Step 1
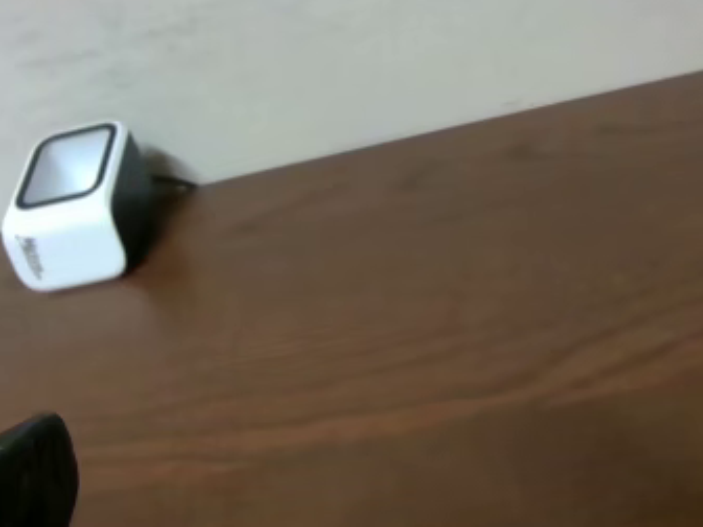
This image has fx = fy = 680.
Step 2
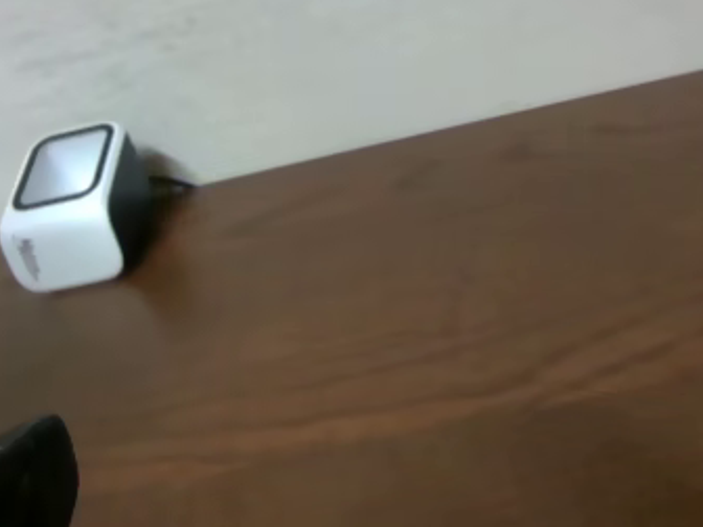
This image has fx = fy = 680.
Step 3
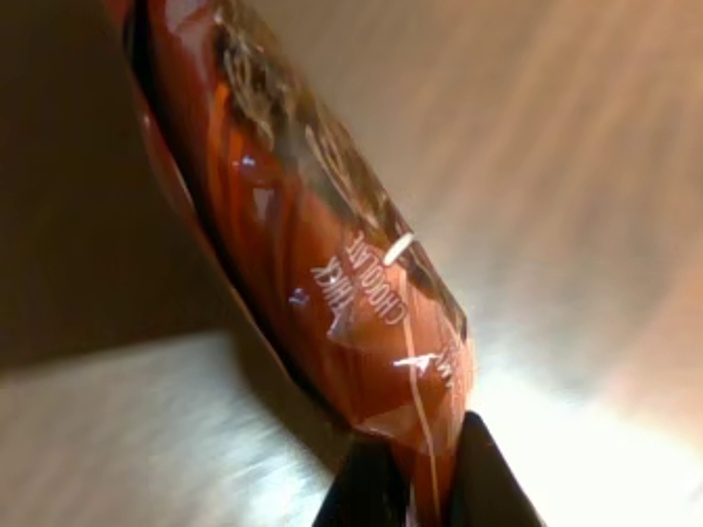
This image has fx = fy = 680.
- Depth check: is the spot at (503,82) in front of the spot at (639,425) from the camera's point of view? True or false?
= true
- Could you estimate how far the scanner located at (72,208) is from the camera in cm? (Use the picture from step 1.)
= 49.2
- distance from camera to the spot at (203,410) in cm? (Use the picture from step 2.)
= 38.1
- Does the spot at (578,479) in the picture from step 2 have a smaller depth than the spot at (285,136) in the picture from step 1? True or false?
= true
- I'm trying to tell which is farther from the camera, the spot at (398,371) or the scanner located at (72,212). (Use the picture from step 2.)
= scanner located at (72,212)
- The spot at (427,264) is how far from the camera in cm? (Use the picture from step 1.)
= 43.9
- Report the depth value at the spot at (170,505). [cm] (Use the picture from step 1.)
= 33.1
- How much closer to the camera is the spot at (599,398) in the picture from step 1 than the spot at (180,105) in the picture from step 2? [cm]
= 27.6
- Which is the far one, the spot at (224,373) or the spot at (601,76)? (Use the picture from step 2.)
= spot at (601,76)
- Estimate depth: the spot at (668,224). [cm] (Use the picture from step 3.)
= 13.8
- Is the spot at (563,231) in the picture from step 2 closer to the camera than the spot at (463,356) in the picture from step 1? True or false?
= false
